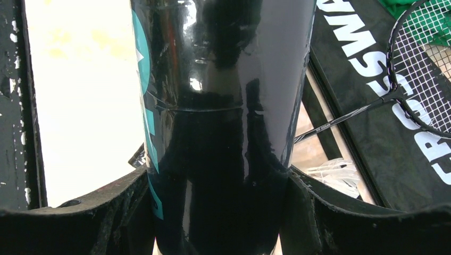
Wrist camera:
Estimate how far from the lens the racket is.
317 millimetres.

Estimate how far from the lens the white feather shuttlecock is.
252 millimetres.

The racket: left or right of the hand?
Right.

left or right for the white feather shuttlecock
Right.

